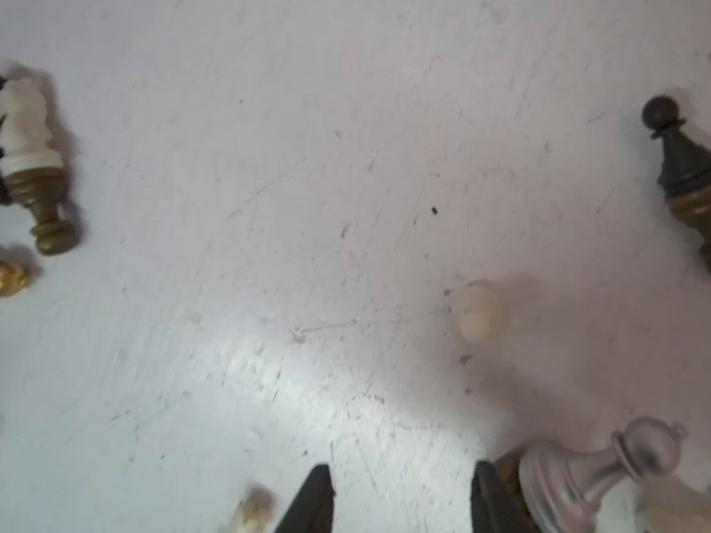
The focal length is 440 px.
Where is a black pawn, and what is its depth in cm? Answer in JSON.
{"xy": [688, 182], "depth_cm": 11.8}
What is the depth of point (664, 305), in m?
0.13
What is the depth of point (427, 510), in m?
0.15
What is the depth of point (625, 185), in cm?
13.3
